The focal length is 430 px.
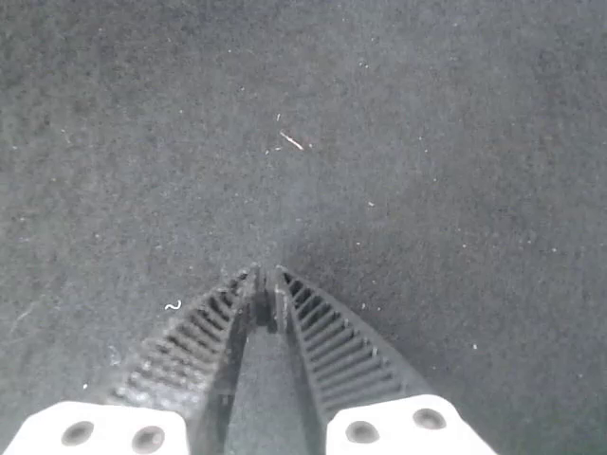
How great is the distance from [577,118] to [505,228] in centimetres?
4.0

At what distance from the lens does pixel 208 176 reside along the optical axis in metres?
0.137

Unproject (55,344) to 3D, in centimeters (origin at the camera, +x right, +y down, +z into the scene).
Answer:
(-7.7, 3.9, 13.7)

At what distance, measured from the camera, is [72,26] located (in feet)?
0.468

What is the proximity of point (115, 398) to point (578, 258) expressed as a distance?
5.12 inches

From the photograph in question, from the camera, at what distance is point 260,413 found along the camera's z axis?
0.427 feet

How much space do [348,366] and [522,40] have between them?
114 millimetres

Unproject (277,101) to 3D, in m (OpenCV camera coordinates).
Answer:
(-0.007, -0.038, 0.138)

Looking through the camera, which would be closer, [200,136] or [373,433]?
[373,433]

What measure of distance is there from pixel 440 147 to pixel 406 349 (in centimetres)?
6.3

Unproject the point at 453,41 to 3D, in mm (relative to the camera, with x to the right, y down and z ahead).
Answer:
(49, -57, 136)

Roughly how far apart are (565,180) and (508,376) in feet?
0.202

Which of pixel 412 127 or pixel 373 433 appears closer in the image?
pixel 373 433

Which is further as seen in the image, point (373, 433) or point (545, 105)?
point (545, 105)

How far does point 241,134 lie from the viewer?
13.7cm

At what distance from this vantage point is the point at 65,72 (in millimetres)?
142

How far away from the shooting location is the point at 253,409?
0.427ft

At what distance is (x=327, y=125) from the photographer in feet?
0.447

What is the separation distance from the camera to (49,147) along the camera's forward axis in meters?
0.140

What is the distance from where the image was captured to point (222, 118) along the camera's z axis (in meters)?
0.138

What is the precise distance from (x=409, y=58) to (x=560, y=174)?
2.30 inches
